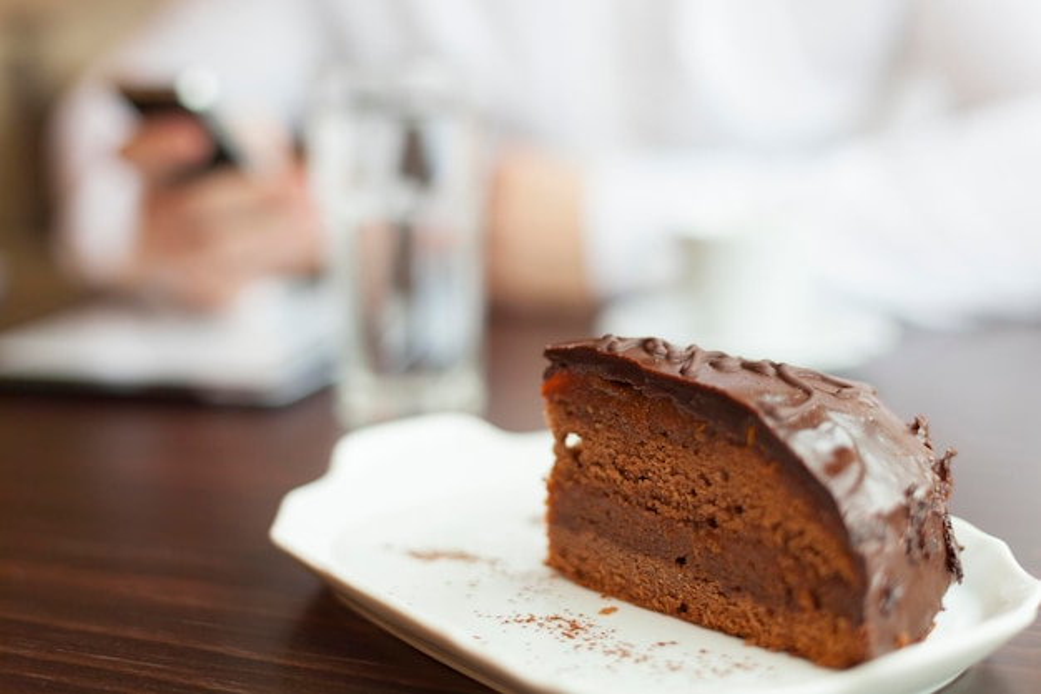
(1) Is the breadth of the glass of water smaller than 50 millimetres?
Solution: no
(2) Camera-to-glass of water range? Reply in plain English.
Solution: 764 millimetres, roughly.
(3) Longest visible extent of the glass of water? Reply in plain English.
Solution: Maybe 143 millimetres.
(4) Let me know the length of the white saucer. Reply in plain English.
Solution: Best guess, 131 millimetres.
